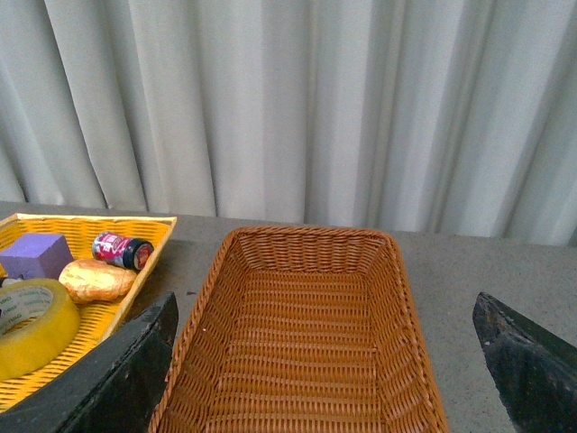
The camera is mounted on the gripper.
To grasp the tape at x=32, y=328, the jaws have to slide left.
To be level with the brown basket at x=306, y=233, the gripper must still advance thirty-seven centimetres.
The photo places the tape at x=32, y=328 at a depth of thirty-nine centimetres.
